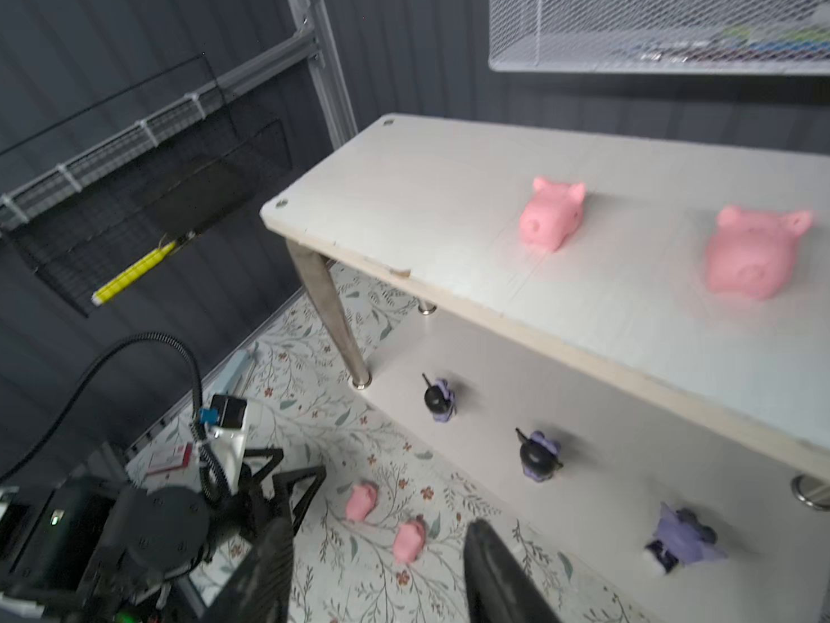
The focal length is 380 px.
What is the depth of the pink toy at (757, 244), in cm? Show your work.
Physical size ≈ 3.9 cm
Edge pixels: (749, 296), (763, 211)
Size in the image = √((763 - 749)² + (296 - 211)²) = 86 px
Depth = focal length × physical size / size in the image = 380 × 3.9 / 86 = 17.2 cm
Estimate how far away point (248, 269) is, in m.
0.802
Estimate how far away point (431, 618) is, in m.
0.418
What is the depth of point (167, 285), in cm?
68.9
